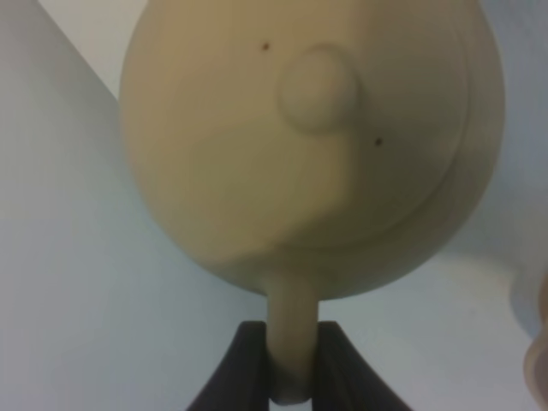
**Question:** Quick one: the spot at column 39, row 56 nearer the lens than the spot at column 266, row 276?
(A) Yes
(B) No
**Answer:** (B) No

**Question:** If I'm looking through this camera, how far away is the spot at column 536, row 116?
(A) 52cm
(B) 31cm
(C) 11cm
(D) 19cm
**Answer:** (D) 19cm

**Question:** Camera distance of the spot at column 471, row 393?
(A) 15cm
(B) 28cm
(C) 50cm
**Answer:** (B) 28cm

